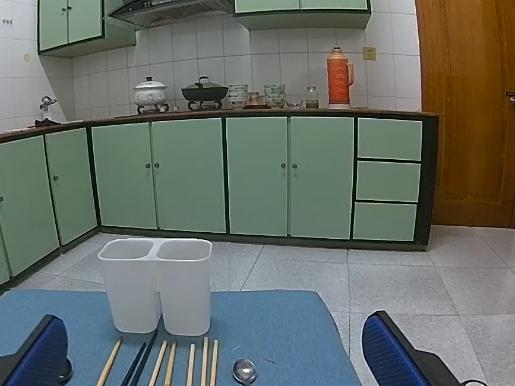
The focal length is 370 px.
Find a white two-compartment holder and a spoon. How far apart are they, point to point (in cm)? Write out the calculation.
White two-compartment holder: pixel (150, 277), depth ≈ 46.2 cm
Spoon: pixel (243, 370), depth ≈ 40.2 cm
Gap in the image plane ≈ 15.6 cm
Depth gap = 46.2 - 40.2 = 6.0 cm
Total distance = sqrt(gap in the image plane^2 + depth gap^2) = sqrt(15.6^2 + 6.0^2) = 16.7 cm
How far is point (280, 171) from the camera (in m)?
1.97
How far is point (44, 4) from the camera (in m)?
2.22
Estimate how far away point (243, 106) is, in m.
2.07
